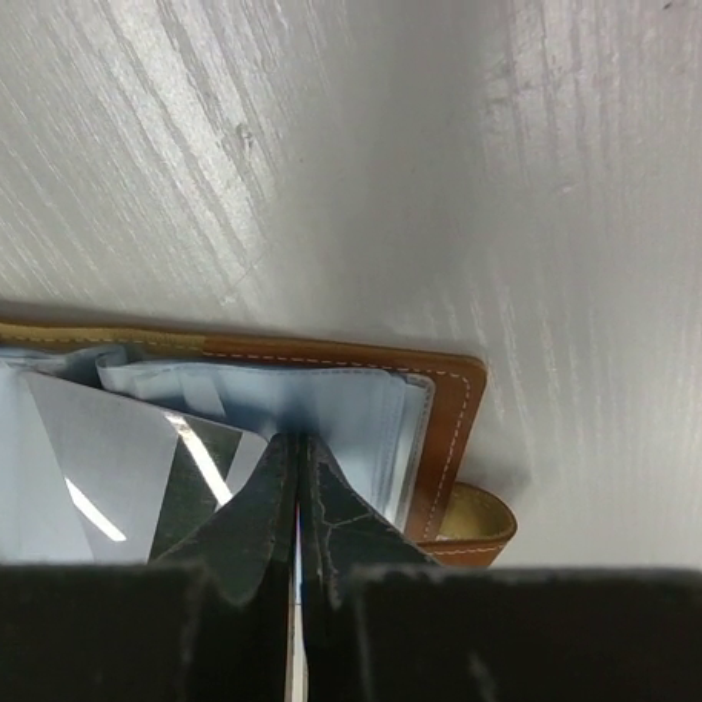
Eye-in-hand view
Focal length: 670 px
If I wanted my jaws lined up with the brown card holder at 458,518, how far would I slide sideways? 4.2 cm right
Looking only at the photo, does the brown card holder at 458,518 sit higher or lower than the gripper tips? lower
